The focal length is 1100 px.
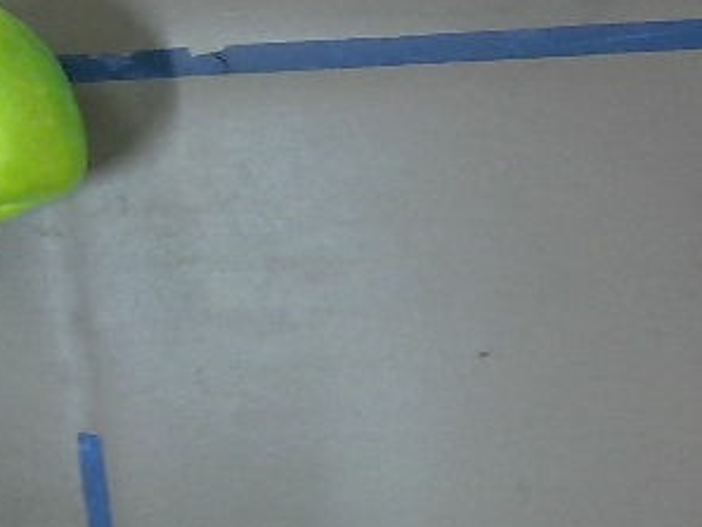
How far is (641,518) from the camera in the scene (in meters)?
0.40

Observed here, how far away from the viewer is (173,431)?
42.9 cm

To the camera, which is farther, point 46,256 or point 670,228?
point 46,256

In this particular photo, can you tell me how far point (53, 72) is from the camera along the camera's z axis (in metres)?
0.38

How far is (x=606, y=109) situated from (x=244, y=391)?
169mm

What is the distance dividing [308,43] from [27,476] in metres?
0.20

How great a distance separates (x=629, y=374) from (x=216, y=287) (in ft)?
0.50

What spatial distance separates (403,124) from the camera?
1.257ft

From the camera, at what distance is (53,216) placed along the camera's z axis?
42.1 centimetres

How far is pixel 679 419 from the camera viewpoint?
384mm

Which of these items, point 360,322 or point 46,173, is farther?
point 360,322

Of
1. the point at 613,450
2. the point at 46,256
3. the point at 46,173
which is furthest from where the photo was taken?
the point at 46,256

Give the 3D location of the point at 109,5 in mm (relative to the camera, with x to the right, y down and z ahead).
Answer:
(-84, -90, 398)

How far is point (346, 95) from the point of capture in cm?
38.5

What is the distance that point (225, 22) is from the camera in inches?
15.34

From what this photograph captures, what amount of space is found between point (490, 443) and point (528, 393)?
0.94 inches

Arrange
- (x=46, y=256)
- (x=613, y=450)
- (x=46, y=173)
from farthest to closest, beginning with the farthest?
1. (x=46, y=256)
2. (x=613, y=450)
3. (x=46, y=173)

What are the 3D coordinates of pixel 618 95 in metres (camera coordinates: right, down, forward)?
(0.090, -0.057, 0.364)

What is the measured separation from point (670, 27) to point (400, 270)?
126 mm

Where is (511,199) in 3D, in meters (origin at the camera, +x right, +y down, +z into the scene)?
(0.056, -0.022, 0.380)

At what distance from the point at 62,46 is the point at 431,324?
0.16 meters

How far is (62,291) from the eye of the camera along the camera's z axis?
16.79 inches
